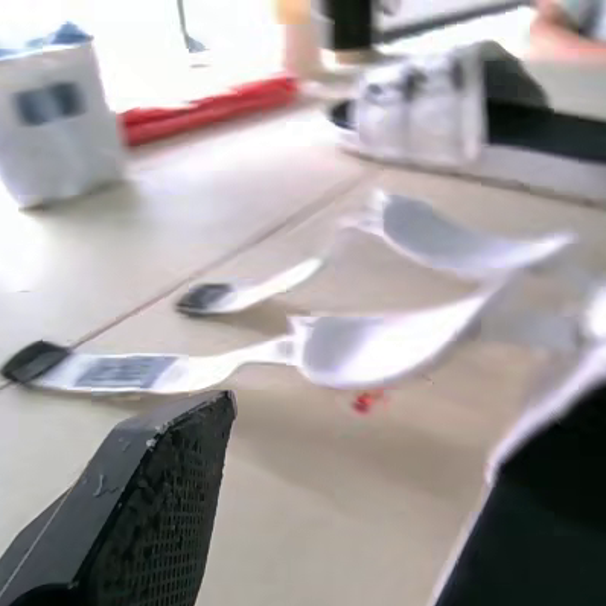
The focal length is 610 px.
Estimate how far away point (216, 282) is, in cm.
29.4
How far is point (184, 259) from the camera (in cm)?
31.9
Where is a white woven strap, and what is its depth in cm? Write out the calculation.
Position in the image: (419, 107)
Endpoints: (413, 58), (425, 164)
Apparent span = sqrt((425 - 413)**2 + (164 - 58)**2) = 107 px
Physical span ~ 6.4 cm
Distance = focal length * physical span / apparent span = 610 * 6.4 / 107 = 36.5 cm
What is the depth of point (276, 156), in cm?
45.8
